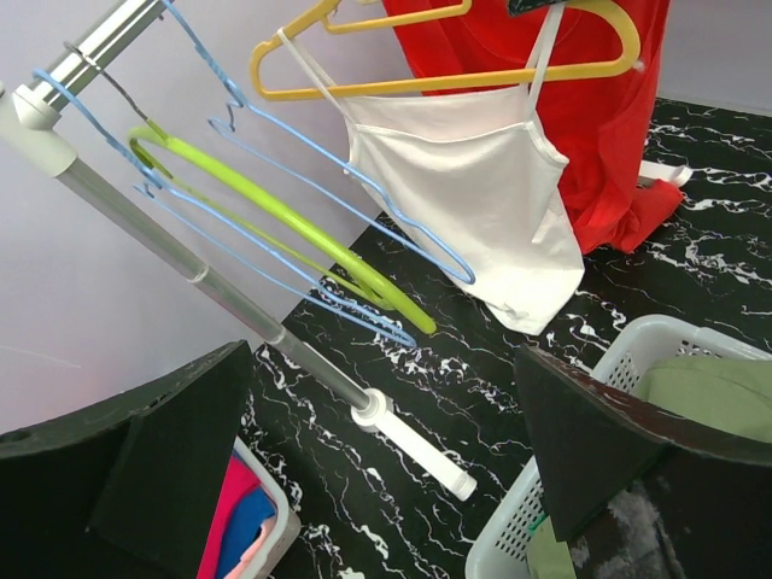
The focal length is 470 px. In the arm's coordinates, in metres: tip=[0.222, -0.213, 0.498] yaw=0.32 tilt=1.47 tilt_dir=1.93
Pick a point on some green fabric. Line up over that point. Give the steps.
Green fabric: pixel (719, 392)
Where the gripper would land: (558, 538)
Error right in the picture ≈ 0.165 m
Error up in the picture ≈ 0.085 m
Picture right, in the arm's axes = (cos(yaw), sin(yaw)) = (cos(0.32), sin(0.32)) = (0.949, 0.315)
Picture up, in the arm's axes = (-sin(yaw), cos(yaw)) = (-0.315, 0.949)
Move = error right × picture right + error up × picture up = 0.165 × (0.949, 0.315) + 0.085 × (-0.315, 0.949) = (0.130, 0.133) m
New position = tip + move = (0.222, -0.213) + (0.130, 0.133) = (0.352, -0.080) m
Length of the move = √(0.130² + 0.133²) = 0.186 m
Lined up before the move (within 0.02 m)? 0.186 ≥ 0.02, so no
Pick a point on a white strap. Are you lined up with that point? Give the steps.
White strap: pixel (539, 57)
Where the gripper would land: (558, 538)
Error right in the picture ≈ 0.089 m, ignoring height (the point only appears left of the landing spot because of the viewpoint)
Error up in the picture ≈ 0.339 m
Picture right, in the arm's axes = (cos(yaw), sin(yaw)) = (cos(0.32), sin(0.32)) = (0.949, 0.315)
Picture up, in the arm's axes = (-sin(yaw), cos(yaw)) = (-0.315, 0.949)
Move = error right × picture right + error up × picture up = 0.089 × (0.949, 0.315) + 0.339 × (-0.315, 0.949) = (-0.022, 0.350) m
New position = tip + move = (0.222, -0.213) + (-0.022, 0.350) = (0.200, 0.137) m
Length of the move = √((-0.022)² + 0.350²) = 0.351 m
Lined up (within 0.02 m)? 0.351 ≥ 0.02, so no
